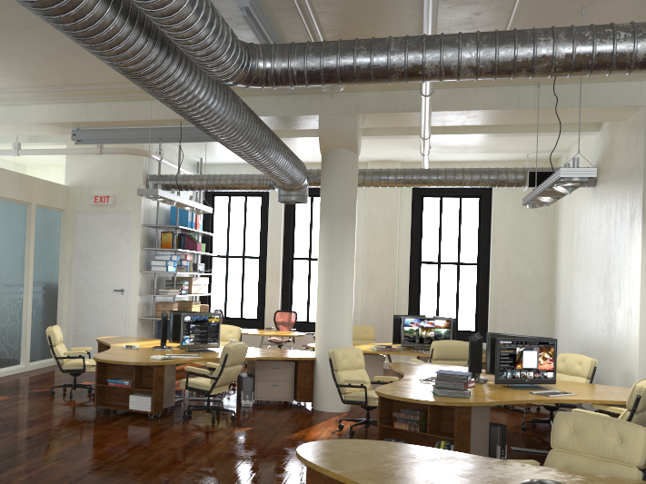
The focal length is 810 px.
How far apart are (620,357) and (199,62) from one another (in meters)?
8.20

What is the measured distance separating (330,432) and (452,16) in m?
4.92

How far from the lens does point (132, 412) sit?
10.3 m

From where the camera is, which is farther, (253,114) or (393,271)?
(393,271)

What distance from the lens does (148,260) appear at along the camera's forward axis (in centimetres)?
1559

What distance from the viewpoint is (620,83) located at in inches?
438

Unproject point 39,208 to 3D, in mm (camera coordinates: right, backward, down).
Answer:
(-5137, -14153, -635)

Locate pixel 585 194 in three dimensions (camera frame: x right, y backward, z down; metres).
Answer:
(4.19, -14.71, -0.77)

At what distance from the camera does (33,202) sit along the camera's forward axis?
13721 mm

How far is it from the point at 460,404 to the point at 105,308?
8808 millimetres

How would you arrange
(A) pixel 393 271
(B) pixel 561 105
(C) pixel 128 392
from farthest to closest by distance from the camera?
(A) pixel 393 271, (B) pixel 561 105, (C) pixel 128 392

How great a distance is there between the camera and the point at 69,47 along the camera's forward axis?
8991 millimetres

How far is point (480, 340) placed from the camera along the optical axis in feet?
33.0

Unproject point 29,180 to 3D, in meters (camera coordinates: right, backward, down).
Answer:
(-5.11, -13.57, -1.11)

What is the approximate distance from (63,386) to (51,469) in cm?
442

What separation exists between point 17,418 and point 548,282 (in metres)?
11.9

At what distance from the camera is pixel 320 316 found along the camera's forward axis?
11.7 meters

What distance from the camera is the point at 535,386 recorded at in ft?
31.9

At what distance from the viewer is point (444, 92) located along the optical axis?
11.4 metres

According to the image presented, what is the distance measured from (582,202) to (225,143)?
801cm

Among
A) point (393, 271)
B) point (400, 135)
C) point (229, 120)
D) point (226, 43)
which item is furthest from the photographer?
point (393, 271)

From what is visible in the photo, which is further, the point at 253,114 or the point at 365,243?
the point at 365,243

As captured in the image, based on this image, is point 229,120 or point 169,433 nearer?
point 229,120
